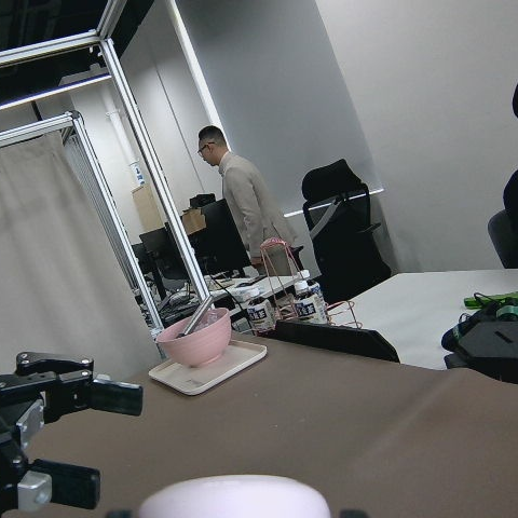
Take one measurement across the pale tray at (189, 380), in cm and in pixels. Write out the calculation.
True size ≈ 26.1 cm
Edges: (164, 383), (266, 350)
Size in pixels = √((266 − 164)² + (383 − 350)²) = 107 px
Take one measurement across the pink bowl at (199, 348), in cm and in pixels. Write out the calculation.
True size ≈ 16.9 cm
Edges: (165, 352), (230, 328)
Size in pixels = √((230 − 165)² + (352 − 328)²) = 69 px
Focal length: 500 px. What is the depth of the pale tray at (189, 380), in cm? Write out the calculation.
Distance from the camera = focal length × true size ÷ size in pixels = 500 × 26.1 ÷ 107 = 122.0 cm
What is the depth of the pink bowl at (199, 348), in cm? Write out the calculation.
Distance from the camera = focal length × true size ÷ size in pixels = 500 × 16.9 ÷ 69 = 122.5 cm
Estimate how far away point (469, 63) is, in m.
2.489
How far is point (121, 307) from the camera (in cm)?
199.9
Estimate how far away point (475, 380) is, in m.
0.685
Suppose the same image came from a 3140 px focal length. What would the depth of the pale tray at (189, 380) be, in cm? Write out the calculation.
Distance from the camera = focal length × true size ÷ size in pixels = 3140 × 26.1 ÷ 107 = 765.9 cm
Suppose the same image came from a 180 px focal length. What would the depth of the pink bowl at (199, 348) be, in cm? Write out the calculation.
Distance from the camera = focal length × true size ÷ size in pixels = 180 × 16.9 ÷ 69 = 44.1 cm
